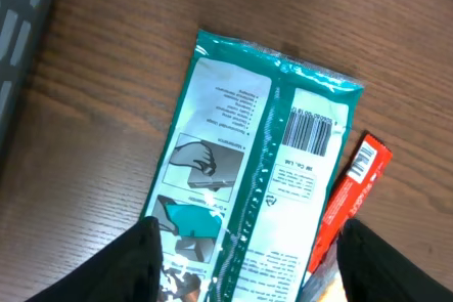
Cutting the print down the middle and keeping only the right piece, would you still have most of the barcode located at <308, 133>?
yes
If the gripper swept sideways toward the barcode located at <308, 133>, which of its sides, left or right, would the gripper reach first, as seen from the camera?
left
